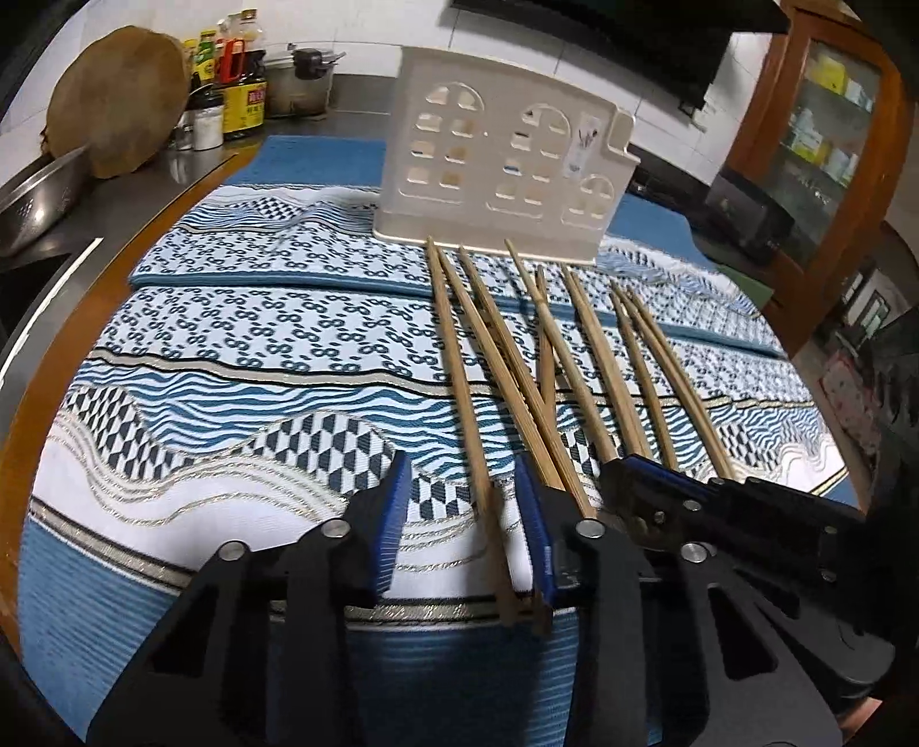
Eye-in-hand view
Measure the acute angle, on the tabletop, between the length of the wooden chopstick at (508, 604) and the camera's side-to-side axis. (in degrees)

78

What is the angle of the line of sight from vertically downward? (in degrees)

42

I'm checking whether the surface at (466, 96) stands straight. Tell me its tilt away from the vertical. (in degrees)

1

